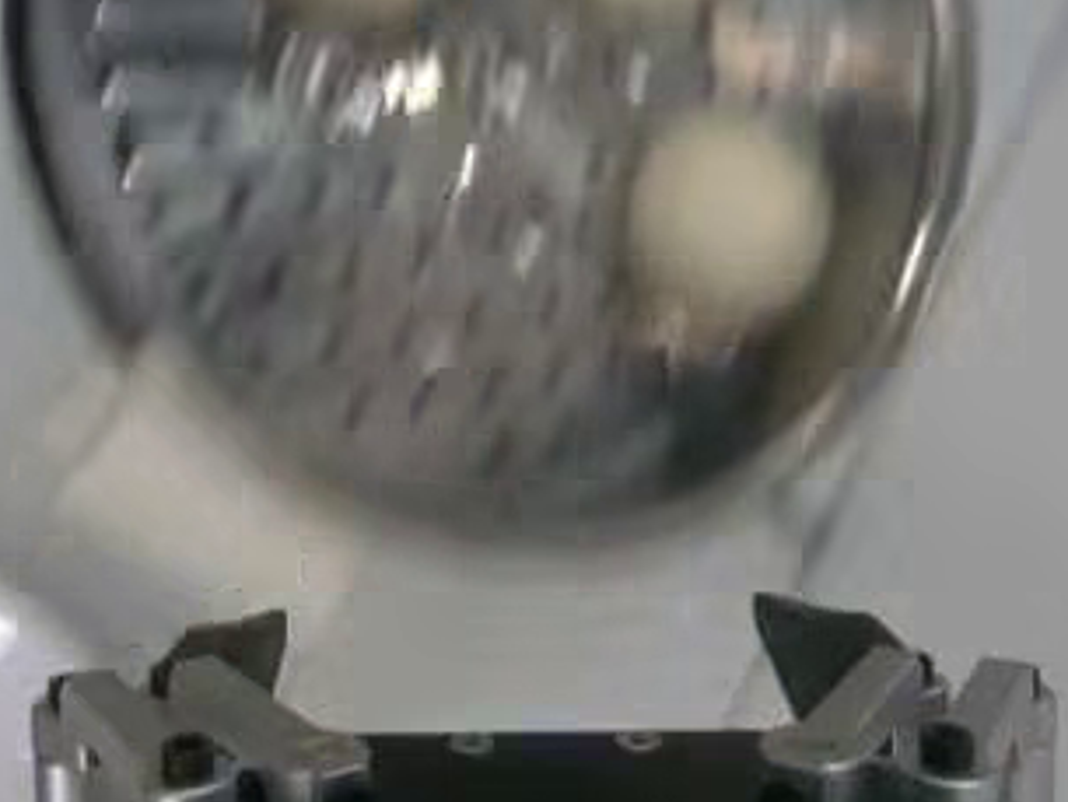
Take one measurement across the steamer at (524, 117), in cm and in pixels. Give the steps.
Real size ≈ 30.2 cm
Opposite edges: (22, 117), (971, 117)
Apparent size = 971 - 22 = 949 px
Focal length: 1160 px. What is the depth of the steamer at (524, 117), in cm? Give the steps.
Distance = focal length × real size / apparent size = 1160 × 30.2 / 949 = 36.9 cm
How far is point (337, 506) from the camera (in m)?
0.308
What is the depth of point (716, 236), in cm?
40.1
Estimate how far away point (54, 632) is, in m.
0.459
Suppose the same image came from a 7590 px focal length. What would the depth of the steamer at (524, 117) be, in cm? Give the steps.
Distance = focal length × real size / apparent size = 7590 × 30.2 / 949 = 241.5 cm
